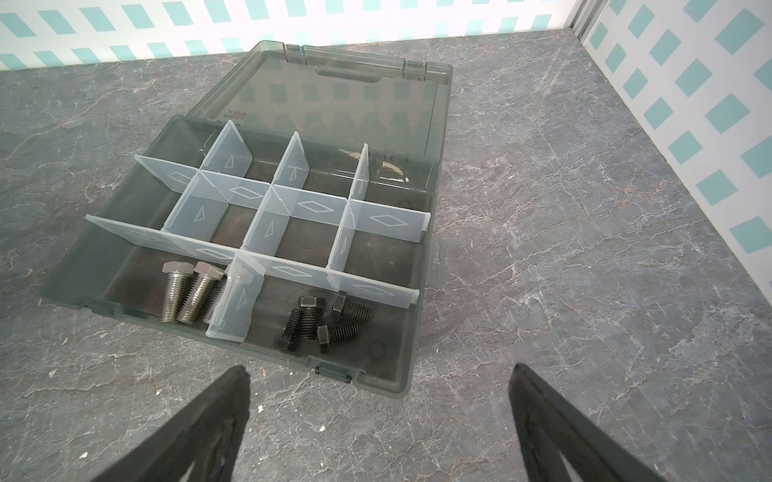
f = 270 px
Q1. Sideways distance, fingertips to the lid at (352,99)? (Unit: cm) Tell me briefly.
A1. 3.3 cm to the left.

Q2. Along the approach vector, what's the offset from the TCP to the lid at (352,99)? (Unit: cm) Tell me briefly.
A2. Around 35.2 cm to go.

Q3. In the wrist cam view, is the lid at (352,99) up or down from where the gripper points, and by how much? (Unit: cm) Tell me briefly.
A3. Go 7.2 cm up.

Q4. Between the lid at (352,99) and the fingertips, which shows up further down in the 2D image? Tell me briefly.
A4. In the 2D image, the fingertips appear further down.

